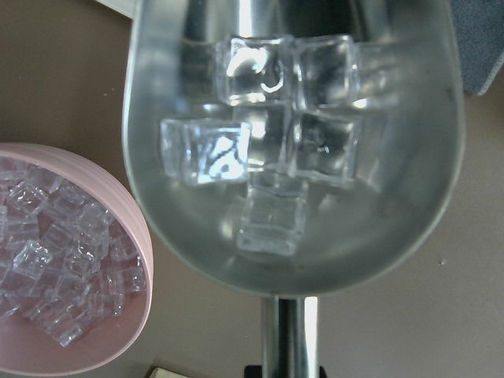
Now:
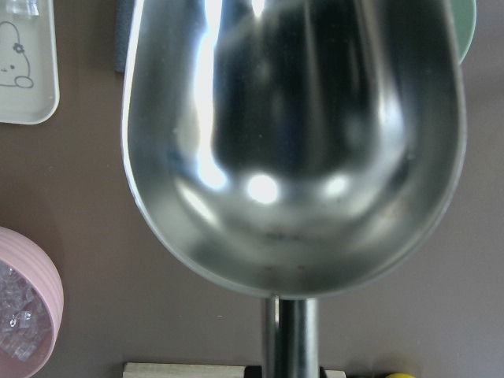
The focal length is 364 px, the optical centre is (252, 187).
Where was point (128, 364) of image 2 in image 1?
[157, 369]
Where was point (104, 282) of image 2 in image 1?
[180, 272]
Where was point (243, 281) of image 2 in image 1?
moved
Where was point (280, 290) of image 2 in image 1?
on the gripper
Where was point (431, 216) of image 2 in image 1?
moved
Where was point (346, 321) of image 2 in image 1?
out of view
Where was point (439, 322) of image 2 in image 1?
out of view
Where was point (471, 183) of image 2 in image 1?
out of view
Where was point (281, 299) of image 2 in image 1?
on the gripper
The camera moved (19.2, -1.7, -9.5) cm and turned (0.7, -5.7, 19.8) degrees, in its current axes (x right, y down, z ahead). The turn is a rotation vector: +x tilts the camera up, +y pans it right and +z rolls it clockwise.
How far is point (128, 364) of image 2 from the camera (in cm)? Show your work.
Match in image 1: (157, 369)
Lens distortion: small
Corrected for the turn = (157, 369) rotated by (-0.7, 5.7, -19.8) degrees = (261, 387)
Parallax in x = 261 - 128 = 133 px
Pixels from centre = 261 - 252 = 9 px
Depth = (focal length * move right - pixels from centre * move ahead) / parallax = (364 * 19.2 - 9 * (-9.5)) / 133 = (6988.8 - (-85.5)) / 133 = 7074.3 / 133 = 53.2 cm
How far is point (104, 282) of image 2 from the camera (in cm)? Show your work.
Match in image 1: (180, 272)
Lens distortion: small
Corrected for the turn = (180, 272) rotated by (-0.7, 5.7, -19.8) degrees = (250, 289)
Parallax in x = 250 - 104 = 146 px
Pixels from centre = 250 - 252 = -2 px
Depth = (focal length * move right - pixels from centre * move ahead) / parallax = (364 * 19.2 - (-2) * (-9.5)) / 146 = (6988.8 - 19) / 146 = 6969.8 / 146 = 47.7 cm
